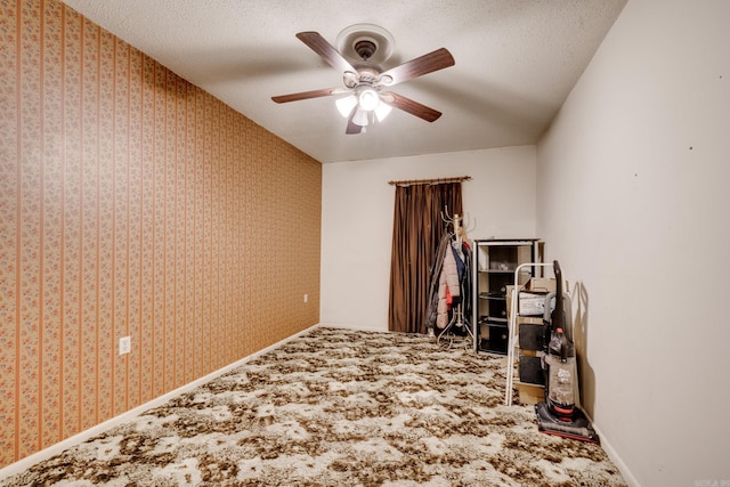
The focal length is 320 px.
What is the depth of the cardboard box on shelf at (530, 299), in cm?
246.9
